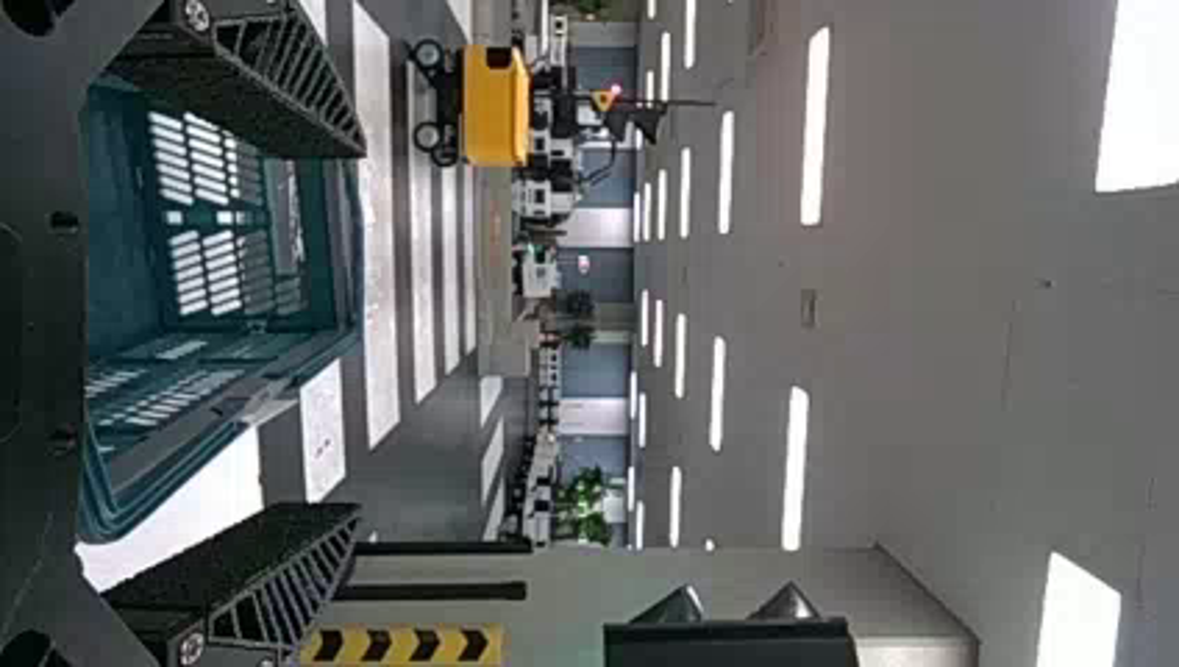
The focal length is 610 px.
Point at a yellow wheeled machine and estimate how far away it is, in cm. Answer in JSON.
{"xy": [476, 76], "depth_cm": 388.6}
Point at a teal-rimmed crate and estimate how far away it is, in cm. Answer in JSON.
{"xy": [226, 229], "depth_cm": 46.2}
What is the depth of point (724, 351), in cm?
643.9
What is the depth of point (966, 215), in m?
2.491
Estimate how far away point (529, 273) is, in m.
9.169
